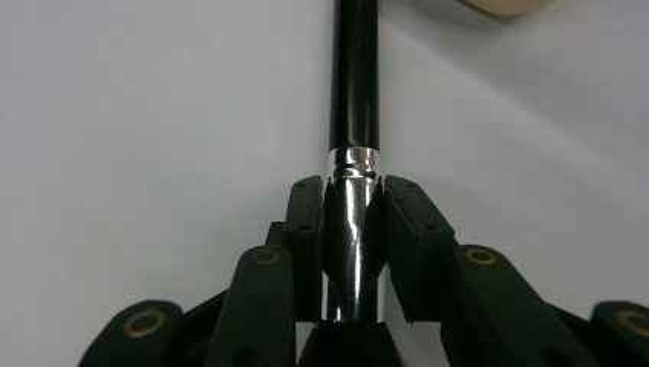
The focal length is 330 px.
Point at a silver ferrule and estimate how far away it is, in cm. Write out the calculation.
Pixel: (354, 237)
Opposite edges: (354, 147), (354, 321)
Apparent size = 321 - 147 = 174 px
Actual size ≈ 4.2 cm
Depth = focal length × actual size / apparent size = 330 × 4.2 / 174 = 8.0 cm
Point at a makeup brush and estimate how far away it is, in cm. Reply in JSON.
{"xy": [349, 340], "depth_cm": 7.1}
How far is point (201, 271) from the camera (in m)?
0.111
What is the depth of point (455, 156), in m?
0.117
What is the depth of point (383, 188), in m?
0.088
